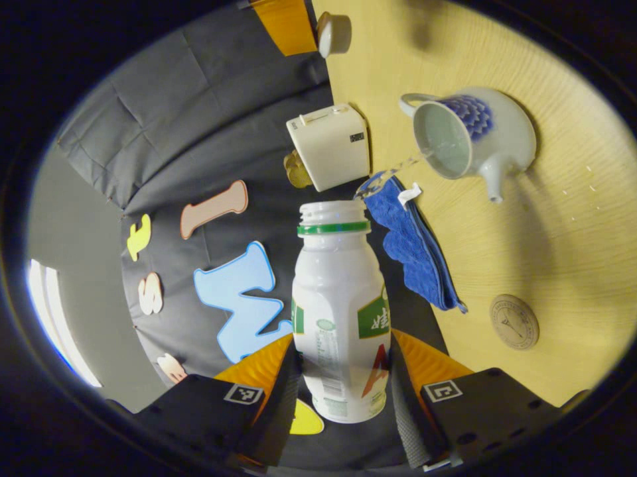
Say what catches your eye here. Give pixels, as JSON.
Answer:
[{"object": "teapot", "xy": [478, 132]}, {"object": "water bottle", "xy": [339, 311]}, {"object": "coaster", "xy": [513, 322]}]

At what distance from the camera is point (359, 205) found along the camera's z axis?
0.101 metres

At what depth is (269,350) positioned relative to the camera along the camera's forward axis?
10.9 centimetres

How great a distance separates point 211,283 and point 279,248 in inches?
10.62

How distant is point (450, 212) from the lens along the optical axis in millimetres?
277

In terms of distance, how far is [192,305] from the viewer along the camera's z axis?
60.2cm

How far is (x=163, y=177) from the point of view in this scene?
710mm

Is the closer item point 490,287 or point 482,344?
point 490,287

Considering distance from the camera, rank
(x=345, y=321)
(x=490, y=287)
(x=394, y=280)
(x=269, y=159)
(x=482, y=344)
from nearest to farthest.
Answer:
(x=345, y=321) → (x=490, y=287) → (x=482, y=344) → (x=394, y=280) → (x=269, y=159)

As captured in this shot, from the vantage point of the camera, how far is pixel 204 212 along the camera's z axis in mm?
662

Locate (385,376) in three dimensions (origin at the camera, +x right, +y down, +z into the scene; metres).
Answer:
(0.039, 0.098, 0.101)

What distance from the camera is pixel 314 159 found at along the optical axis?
451 millimetres

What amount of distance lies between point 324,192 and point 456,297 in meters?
0.458

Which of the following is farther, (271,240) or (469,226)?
(271,240)

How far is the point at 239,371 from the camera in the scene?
0.279ft

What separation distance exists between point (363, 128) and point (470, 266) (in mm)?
380

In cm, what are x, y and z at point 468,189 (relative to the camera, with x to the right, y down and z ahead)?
(18.7, -7.2, 21.3)

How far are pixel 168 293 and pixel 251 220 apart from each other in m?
0.480
